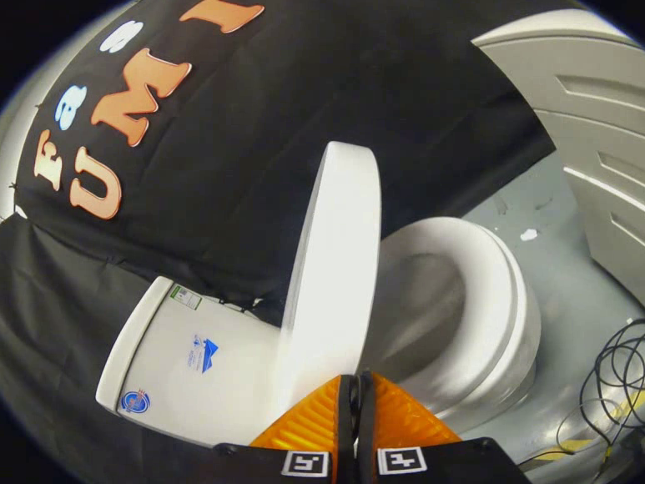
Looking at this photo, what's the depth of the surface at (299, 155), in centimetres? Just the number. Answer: 89
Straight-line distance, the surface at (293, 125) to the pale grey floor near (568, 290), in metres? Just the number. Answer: 0.91
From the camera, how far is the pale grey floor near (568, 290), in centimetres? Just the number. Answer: 37
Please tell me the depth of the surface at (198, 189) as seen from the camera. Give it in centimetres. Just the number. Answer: 95
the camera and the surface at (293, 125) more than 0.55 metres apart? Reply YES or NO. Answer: YES
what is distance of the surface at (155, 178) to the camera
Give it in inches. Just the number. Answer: 36
